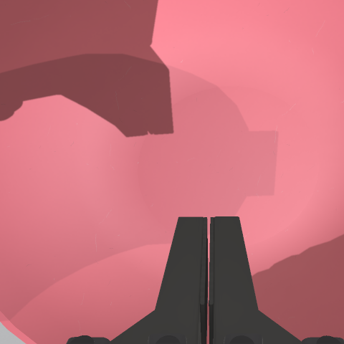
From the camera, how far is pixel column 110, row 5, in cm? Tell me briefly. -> Maybe 9.6 cm.
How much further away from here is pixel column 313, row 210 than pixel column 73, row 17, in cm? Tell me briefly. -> Depth difference is 4.4 cm.
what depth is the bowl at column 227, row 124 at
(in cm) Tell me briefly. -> The camera is 12.6 cm from the bowl at column 227, row 124.
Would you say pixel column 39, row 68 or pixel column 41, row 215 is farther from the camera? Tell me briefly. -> That's pixel column 41, row 215.
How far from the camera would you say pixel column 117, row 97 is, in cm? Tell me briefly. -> Estimated at 12.2 cm.
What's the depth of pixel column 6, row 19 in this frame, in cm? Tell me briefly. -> I'd say 8.6 cm.
